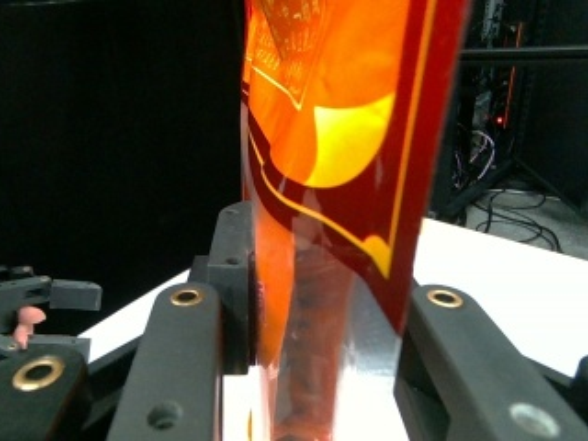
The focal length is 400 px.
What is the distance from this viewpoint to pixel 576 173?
4.934 feet

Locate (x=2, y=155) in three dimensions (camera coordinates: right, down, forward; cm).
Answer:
(-65.7, -14.7, 84.0)

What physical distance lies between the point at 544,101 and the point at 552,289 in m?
1.52

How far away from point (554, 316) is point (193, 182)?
41.11 inches

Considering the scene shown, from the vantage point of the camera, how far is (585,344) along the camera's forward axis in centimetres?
34.7

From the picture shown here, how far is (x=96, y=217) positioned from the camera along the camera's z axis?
1027mm

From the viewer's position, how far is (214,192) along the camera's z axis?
4.292 feet

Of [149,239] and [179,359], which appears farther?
[149,239]

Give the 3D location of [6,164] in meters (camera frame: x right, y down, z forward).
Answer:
(-0.655, -0.128, 0.849)

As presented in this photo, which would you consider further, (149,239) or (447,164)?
(447,164)

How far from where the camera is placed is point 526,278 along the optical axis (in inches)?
16.75

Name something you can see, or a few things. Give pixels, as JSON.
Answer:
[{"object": "orange pouch", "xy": [329, 184]}]

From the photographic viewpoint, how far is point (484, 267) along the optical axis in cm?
44.8

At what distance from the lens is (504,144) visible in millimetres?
1873

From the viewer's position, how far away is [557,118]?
157.5 centimetres

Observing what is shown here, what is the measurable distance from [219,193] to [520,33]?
1.40 metres

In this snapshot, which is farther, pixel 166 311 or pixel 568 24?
pixel 568 24

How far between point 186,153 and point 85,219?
355 millimetres
